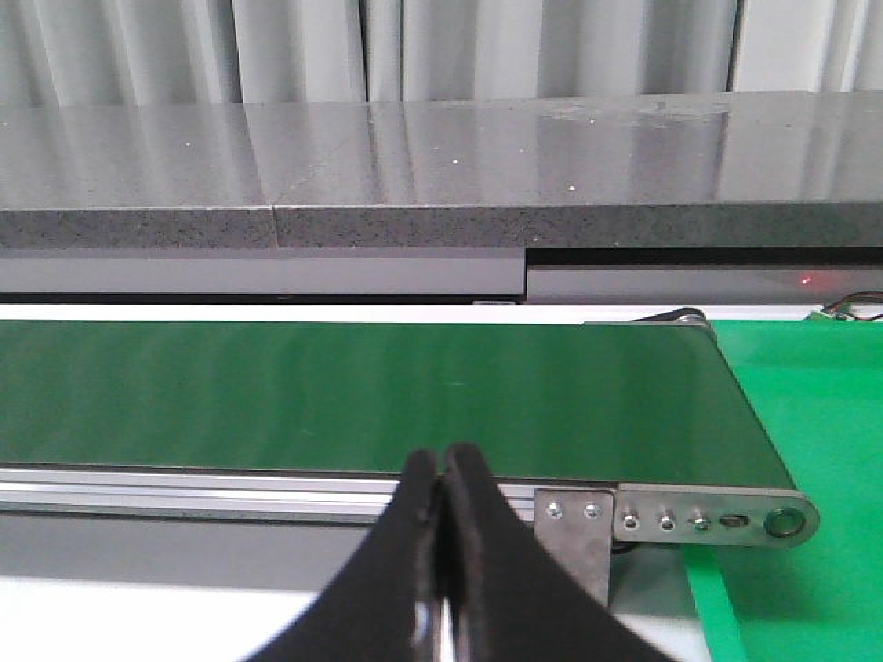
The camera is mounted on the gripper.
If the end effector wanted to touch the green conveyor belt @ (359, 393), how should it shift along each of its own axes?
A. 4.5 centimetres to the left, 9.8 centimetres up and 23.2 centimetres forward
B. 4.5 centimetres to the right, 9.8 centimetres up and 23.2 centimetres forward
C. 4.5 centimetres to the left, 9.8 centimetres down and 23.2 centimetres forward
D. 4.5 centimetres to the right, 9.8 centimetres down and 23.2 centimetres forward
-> C.
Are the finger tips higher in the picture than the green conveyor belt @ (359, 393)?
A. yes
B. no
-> B.
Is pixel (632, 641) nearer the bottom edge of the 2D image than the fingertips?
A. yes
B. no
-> A.
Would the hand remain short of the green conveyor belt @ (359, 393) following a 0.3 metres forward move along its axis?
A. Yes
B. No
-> B.
